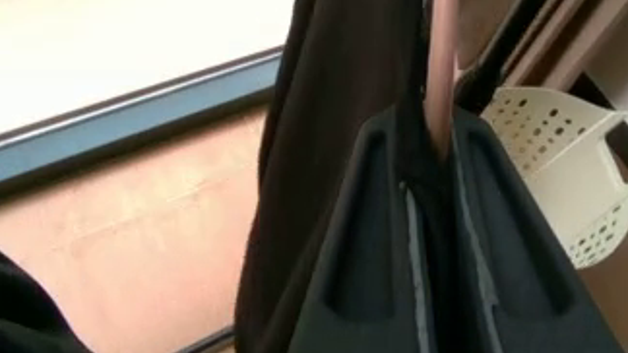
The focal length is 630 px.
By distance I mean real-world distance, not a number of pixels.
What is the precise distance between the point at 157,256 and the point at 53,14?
0.534 metres

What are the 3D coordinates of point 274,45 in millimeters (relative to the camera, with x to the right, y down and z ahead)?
(-87, -301, 1457)

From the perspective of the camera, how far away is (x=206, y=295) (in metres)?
1.197

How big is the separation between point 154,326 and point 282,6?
2.395 feet

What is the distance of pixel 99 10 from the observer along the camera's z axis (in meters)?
1.325

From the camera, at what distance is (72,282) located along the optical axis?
1177 mm

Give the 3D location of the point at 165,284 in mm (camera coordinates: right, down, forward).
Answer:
(-268, 197, 1198)

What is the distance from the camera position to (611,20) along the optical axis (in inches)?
48.21

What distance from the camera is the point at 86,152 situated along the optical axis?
127.6 centimetres

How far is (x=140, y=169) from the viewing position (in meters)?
1.303

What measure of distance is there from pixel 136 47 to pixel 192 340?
631 mm

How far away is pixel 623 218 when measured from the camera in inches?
42.18

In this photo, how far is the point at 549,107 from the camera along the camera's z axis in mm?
1200

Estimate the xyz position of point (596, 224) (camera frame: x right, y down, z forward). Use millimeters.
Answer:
(536, 91, 1152)

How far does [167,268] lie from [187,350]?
162 mm

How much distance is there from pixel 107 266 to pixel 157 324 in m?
0.146

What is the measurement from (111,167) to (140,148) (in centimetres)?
6.9

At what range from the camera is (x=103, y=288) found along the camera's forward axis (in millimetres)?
1179
